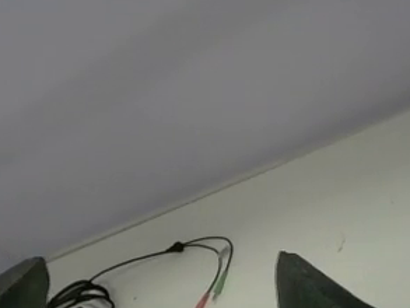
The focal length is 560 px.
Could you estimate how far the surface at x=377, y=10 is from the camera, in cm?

68.8

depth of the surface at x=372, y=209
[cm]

68.7

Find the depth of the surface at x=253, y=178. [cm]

86.7

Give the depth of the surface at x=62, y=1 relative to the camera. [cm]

72.0

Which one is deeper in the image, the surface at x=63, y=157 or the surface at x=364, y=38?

surface at x=63, y=157

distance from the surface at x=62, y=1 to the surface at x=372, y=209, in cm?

47.2

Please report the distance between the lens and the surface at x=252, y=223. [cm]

80.0

